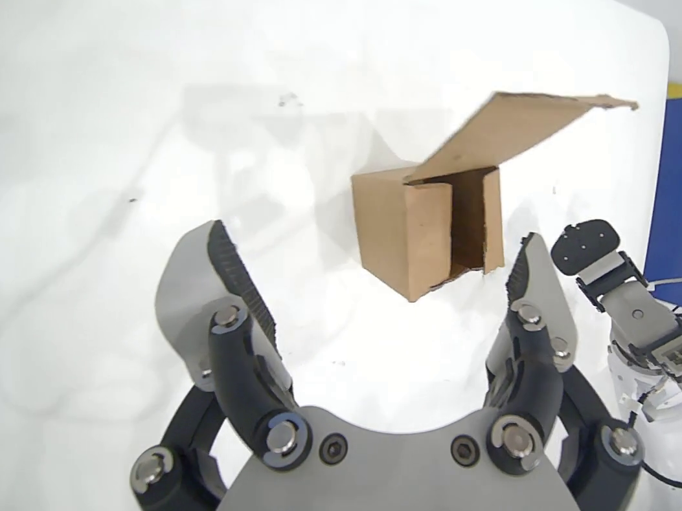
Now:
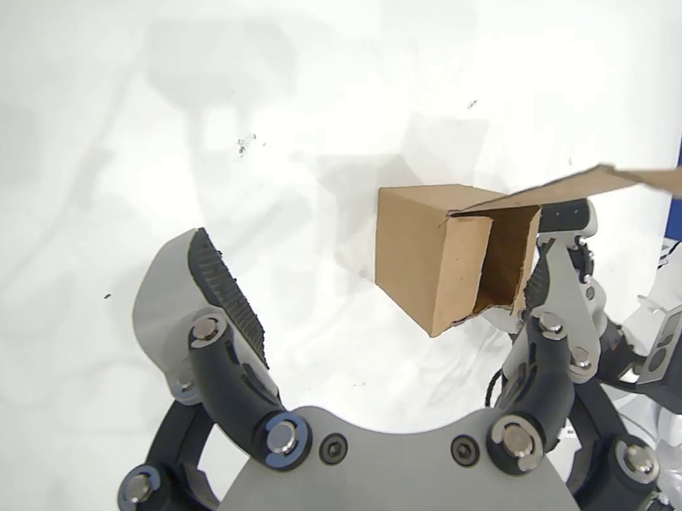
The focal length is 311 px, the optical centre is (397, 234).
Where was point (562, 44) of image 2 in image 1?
[550, 89]
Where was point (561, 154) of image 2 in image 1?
[546, 183]
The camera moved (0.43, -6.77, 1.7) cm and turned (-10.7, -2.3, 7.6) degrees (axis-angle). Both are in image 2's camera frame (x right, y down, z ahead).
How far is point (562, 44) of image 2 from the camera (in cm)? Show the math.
In image 1: (550, 89)
Lens distortion: too large to triangulate
Estimated depth ≈ 28.1 cm
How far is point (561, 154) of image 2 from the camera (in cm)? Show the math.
In image 1: (546, 183)
Lens distortion: small
Corrected for the turn = (546, 183) rotated by (10.7, 2.3, -7.6) degrees = (558, 97)
Disparity in y = 97 − 154 = -57 px
Pixels from centre = 97 − 234 = -137 px
Depth = (focal length × move down − pixels from centre × move ahead) ÷ disparity = (311 × (-6.77) − (-137) × 1.7) ÷ (-57) = (-2105.47 − (-232.9)) ÷ (-57) = -1872.57 ÷ (-57) = 32.9 cm
